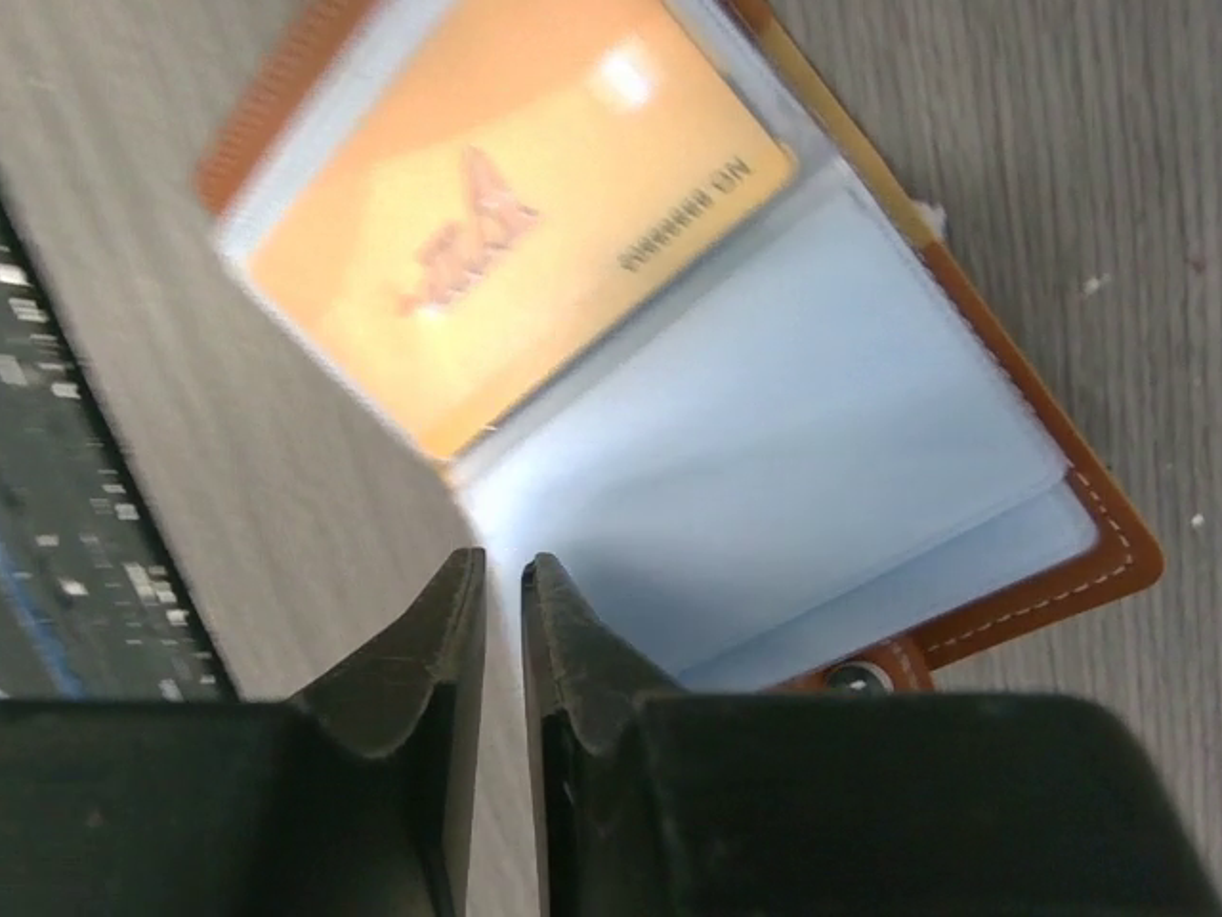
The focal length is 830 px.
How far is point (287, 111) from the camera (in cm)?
15.2
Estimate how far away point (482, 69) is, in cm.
12.7
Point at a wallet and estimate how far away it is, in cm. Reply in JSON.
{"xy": [573, 228], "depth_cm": 13.4}
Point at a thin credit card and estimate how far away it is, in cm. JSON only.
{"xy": [556, 161], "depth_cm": 13.0}
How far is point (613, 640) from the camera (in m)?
0.10
